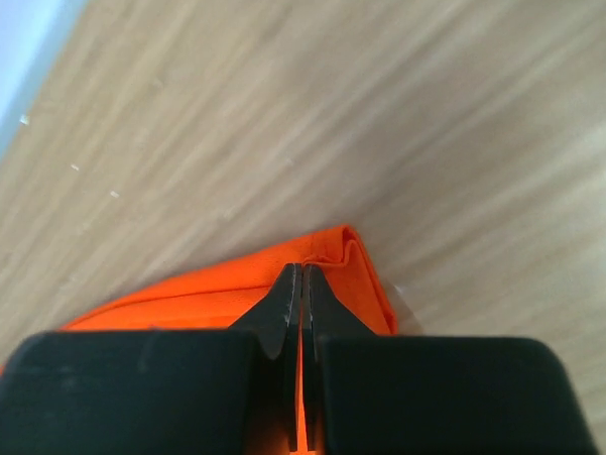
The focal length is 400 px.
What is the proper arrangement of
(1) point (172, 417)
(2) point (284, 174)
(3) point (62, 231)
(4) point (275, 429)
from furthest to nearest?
1. (3) point (62, 231)
2. (2) point (284, 174)
3. (4) point (275, 429)
4. (1) point (172, 417)

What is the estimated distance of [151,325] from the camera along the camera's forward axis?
0.210m

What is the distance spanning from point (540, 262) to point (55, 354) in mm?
136

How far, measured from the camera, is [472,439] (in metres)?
0.029

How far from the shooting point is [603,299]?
0.120 meters

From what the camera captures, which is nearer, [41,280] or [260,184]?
[260,184]

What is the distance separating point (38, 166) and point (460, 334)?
0.265 meters

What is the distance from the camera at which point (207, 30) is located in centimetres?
17.7

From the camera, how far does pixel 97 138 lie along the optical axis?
22.3cm

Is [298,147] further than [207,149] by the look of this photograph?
No

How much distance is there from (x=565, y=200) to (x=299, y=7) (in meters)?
0.119

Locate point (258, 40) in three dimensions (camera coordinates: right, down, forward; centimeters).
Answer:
(-1.9, -7.8, 16.6)

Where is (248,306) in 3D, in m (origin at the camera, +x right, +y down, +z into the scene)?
(-0.024, 0.035, 0.177)

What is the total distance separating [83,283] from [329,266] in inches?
6.99

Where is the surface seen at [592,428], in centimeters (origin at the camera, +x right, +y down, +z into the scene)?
(9.5, 6.6, 12.6)

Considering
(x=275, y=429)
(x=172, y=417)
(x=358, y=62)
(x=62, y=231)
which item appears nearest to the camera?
(x=172, y=417)

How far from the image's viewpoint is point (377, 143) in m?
0.148

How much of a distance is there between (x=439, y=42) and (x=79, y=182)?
0.693 ft

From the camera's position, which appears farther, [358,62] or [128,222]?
[128,222]

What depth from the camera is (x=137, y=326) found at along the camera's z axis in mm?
216

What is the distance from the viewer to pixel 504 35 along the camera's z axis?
12.3 centimetres

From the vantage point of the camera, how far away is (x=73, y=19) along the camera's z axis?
0.227 meters

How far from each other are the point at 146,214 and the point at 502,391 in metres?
0.208
